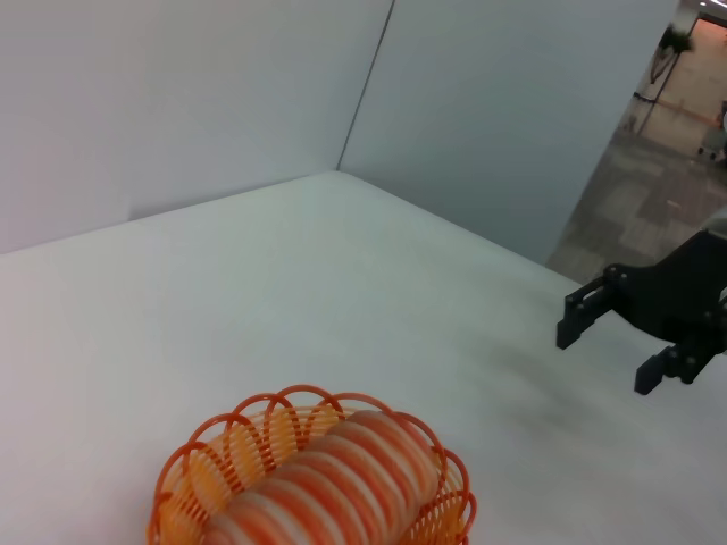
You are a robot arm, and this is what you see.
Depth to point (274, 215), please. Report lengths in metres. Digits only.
0.707
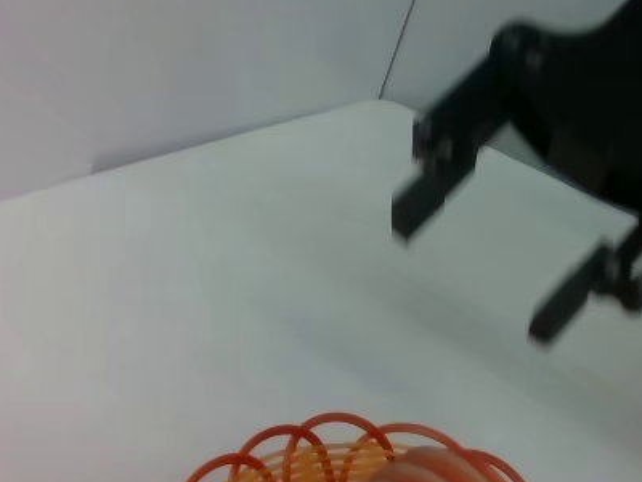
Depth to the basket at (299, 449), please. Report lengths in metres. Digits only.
0.365
